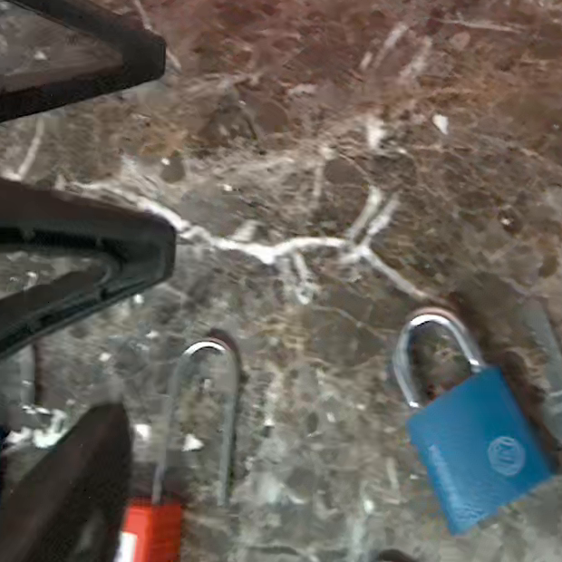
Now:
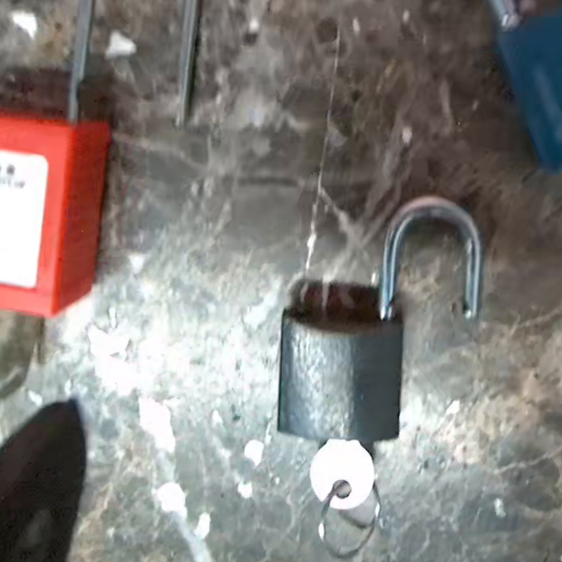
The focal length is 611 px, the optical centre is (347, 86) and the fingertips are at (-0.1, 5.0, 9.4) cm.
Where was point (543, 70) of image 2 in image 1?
[436, 447]
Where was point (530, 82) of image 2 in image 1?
[429, 457]
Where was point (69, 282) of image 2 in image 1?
out of view
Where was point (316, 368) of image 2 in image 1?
out of view
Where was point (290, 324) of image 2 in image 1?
out of view
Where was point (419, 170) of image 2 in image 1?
[379, 538]
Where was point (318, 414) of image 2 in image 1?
out of view
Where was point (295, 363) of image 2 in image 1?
out of view
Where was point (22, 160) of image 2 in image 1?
[121, 536]
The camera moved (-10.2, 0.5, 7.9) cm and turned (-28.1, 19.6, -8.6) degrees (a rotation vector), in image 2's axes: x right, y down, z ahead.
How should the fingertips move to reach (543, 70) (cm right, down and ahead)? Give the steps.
In image 1: (436, 447)
Lens distortion: small
With the camera's turn undone = (436, 447) rotated by (28.1, -19.6, 8.6) degrees = (196, 107)
Shift in x = 196 - 543 = -347 px
Pixels from centre = 196 - 347 = -151 px
Depth = (focal length * move right - pixels from centre * move ahead) / shift = (611 * (-10.2) - (-151) * 7.9) / (-347) = (-6232.2 - (-1192.9)) / (-347) = -5039.3 / (-347) = 14.5 cm
Right of the camera = (x - centre x) * depth / focal length = (543 - 347) * 14.5 / 611 = 4.7 cm
Down from the camera = (y - centre y) * depth / focal length = (70 - 86) * 14.5 / 611 = -0.4 cm
From the fingertips = (right, down, depth) - fingertips = (4.7, -0.4, 14.5) - (-0.1, 5.0, 9.4) = (4.8, -5.4, 5.1) cm
If I closed now, would that point be between the fingertips? no
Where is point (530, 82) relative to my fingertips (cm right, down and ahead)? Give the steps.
In image 1: (429, 457)
Lens distortion: small
With the camera's turn undone = (429, 457) rotated by (28.1, -19.6, 8.6) degrees = (189, 114)
Shift in x = 189 - 530 = -341 px
Pixels from centre = 189 - 347 = -158 px
Depth = (focal length * move right - pixels from centre * move ahead) / shift = (611 * (-10.2) - (-158) * 7.9) / (-341) = (-6232.2 - (-1248.2)) / (-341) = -4984 / (-341) = 14.6 cm
Right of the camera = (x - centre x) * depth / focal length = (530 - 347) * 14.6 / 611 = 4.4 cm
Down from the camera = (y - centre y) * depth / focal length = (82 - 86) * 14.6 / 611 = -0.1 cm
From the fingertips = (right, down, depth) - fingertips = (4.4, -0.1, 14.6) - (-0.1, 5.0, 9.4) = (4.5, -5.1, 5.2) cm
If I closed now, would that point be between the fingertips? no
